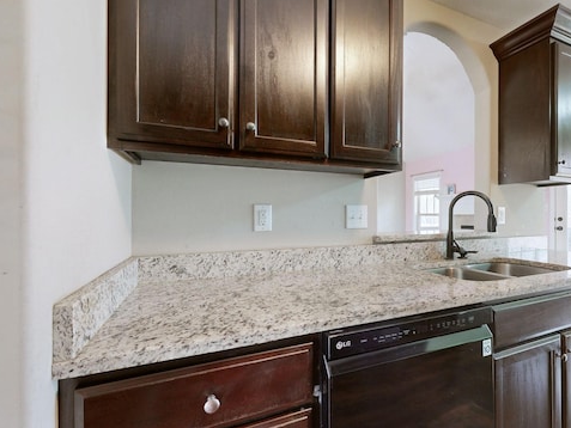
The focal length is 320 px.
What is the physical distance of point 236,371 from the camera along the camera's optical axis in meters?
0.77

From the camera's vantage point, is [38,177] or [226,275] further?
[226,275]

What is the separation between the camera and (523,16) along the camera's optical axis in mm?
1911

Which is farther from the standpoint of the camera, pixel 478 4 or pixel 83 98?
pixel 478 4

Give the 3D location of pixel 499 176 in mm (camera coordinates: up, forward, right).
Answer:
(256, 2005, 1459)

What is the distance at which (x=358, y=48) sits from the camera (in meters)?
1.27

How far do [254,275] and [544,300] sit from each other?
1.18 metres

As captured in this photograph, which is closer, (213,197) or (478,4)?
(213,197)

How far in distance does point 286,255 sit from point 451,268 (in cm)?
89

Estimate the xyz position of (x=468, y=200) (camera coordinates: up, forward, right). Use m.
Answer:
(0.13, 2.91, 1.79)

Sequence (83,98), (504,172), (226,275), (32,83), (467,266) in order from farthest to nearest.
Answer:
(504,172) → (467,266) → (226,275) → (83,98) → (32,83)

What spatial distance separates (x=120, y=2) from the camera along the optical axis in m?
1.00

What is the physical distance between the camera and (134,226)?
1327 mm

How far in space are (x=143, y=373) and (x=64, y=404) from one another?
14cm

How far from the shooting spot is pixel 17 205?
1.93ft

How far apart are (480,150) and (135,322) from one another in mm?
2206

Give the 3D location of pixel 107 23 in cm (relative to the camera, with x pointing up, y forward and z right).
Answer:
(56, 100, -52)

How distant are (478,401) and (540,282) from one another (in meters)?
0.52

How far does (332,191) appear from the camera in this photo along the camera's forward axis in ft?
5.18

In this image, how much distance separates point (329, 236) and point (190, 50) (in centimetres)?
98

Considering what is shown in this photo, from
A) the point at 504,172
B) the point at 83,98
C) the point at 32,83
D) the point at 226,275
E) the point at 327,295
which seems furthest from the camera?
the point at 504,172

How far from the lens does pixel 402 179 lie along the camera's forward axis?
267 inches

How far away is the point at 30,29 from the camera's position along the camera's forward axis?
0.60 metres
